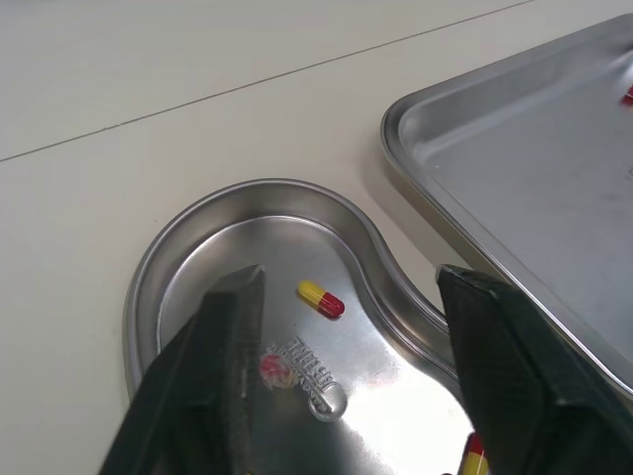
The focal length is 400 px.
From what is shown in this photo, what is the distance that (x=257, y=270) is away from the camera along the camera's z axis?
0.100 metres

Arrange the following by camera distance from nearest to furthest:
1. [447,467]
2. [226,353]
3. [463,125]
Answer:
[226,353] < [447,467] < [463,125]

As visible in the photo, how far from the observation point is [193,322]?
0.073 metres

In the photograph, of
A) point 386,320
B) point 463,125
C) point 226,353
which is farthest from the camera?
point 463,125

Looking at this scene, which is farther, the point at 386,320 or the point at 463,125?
the point at 463,125

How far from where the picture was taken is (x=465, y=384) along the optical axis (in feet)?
0.282

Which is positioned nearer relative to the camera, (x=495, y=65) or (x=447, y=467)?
(x=447, y=467)

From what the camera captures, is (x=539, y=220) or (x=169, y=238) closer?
(x=169, y=238)

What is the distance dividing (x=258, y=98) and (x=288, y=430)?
0.684 feet

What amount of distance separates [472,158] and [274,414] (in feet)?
0.616

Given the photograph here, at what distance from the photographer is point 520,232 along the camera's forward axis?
0.702 ft

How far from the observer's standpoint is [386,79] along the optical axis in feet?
0.956

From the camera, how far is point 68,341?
16.4 cm

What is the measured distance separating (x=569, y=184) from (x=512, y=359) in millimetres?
214

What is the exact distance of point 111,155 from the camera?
23.7 centimetres

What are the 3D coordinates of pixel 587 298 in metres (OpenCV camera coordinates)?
(0.131, 0.029, 0.191)

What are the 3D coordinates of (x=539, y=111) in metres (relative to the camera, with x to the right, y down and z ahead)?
(0.158, -0.089, 0.282)

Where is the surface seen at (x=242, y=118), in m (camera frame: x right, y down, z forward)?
(-0.047, -0.076, 0.260)

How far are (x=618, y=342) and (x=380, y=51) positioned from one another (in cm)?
25.1

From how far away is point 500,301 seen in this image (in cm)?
7.4

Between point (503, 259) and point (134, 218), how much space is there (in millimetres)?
180

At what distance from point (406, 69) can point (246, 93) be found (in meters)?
0.121

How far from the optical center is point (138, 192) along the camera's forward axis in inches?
8.59
